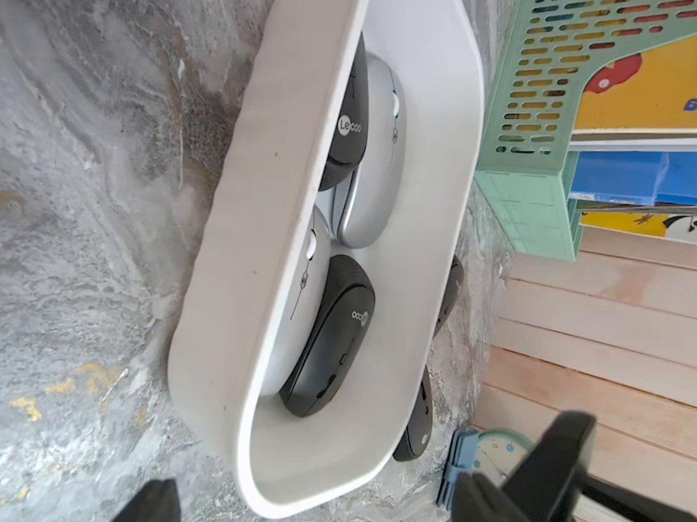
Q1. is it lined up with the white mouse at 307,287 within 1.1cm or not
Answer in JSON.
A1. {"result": false}

